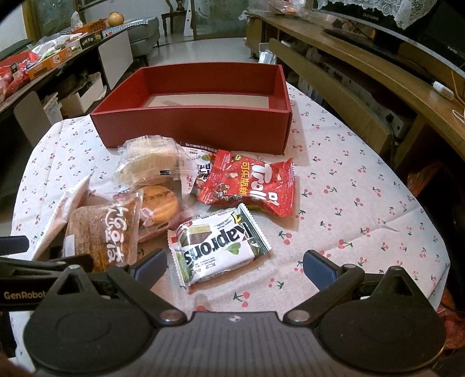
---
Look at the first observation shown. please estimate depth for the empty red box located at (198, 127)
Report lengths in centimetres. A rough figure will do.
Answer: 26cm
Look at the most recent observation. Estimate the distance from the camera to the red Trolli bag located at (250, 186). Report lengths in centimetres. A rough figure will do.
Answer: 23cm
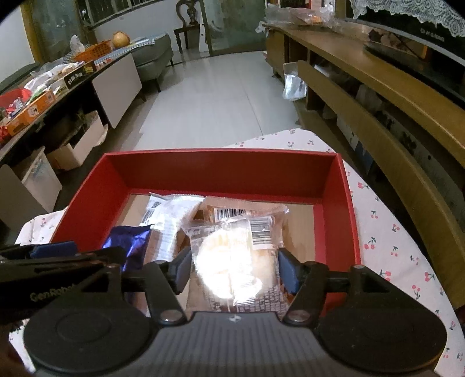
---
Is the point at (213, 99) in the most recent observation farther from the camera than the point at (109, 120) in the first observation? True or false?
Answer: true
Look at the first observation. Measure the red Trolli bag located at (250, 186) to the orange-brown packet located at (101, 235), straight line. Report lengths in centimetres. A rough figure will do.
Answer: 16cm
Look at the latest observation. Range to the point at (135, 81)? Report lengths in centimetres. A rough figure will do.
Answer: 108cm
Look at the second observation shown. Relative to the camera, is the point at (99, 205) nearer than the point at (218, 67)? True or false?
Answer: true
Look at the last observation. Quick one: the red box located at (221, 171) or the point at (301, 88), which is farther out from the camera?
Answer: the point at (301, 88)
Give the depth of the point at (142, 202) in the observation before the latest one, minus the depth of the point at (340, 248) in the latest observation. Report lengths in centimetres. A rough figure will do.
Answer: 3cm
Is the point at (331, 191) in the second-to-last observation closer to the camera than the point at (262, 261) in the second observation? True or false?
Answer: false
